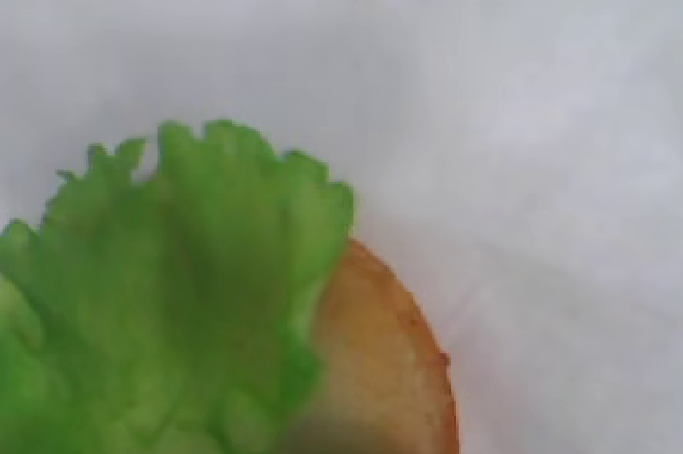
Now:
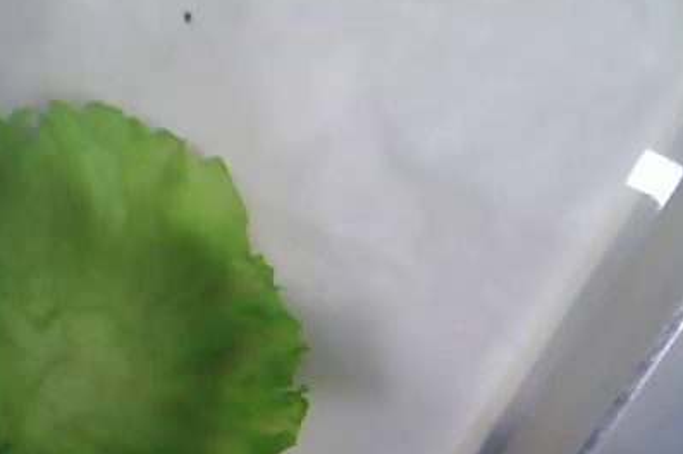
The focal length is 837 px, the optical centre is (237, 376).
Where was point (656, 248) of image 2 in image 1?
out of view
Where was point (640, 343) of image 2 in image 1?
out of view
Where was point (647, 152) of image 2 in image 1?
out of view
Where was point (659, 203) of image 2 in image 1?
out of view
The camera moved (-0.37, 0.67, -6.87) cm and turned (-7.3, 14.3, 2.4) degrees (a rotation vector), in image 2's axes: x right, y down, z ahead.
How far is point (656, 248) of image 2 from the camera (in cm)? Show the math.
Same point in image 1: out of view, so can't triangulate
Depth by eye: about 18.8 cm
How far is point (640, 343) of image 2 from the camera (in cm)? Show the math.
Same point in image 1: out of view, so can't triangulate
Depth by eye: about 19.5 cm
